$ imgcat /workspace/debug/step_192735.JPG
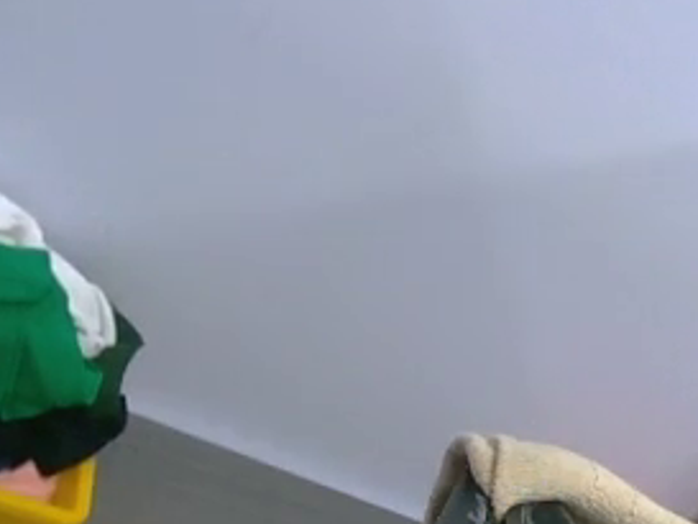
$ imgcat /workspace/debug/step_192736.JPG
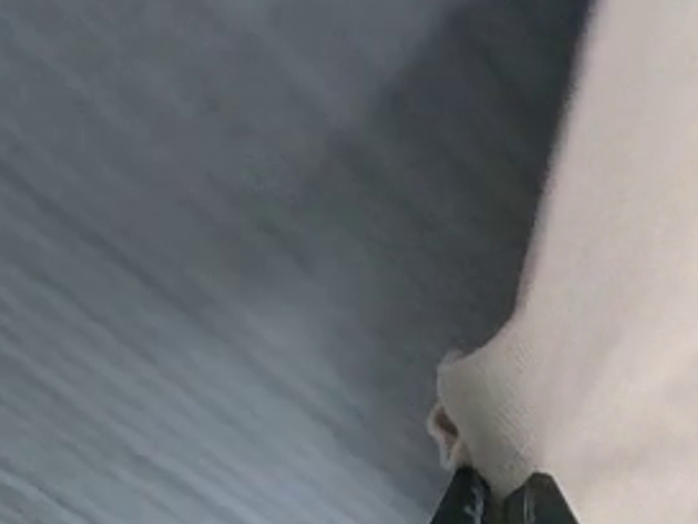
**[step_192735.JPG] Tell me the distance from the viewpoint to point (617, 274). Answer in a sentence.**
I'd say 102.0 cm.

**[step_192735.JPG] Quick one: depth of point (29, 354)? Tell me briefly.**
About 77.0 cm from the camera.

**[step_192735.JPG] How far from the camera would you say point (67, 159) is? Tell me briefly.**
Approximately 89.7 cm.

